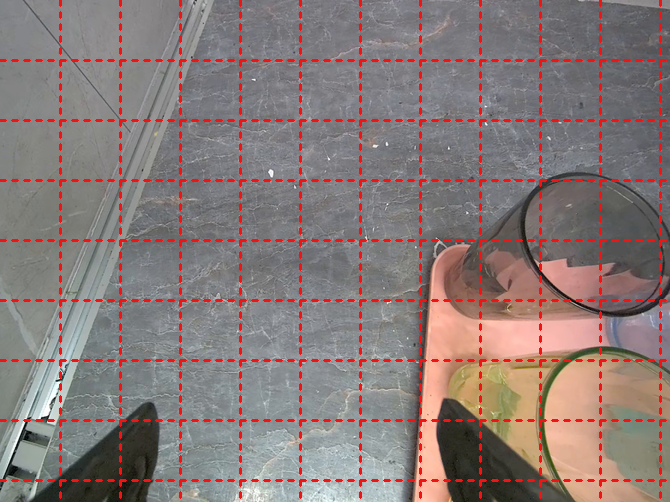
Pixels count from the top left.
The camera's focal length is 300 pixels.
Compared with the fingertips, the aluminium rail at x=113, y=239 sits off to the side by 8.4 in to the left.
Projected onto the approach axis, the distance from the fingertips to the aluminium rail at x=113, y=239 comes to 10.2 in.
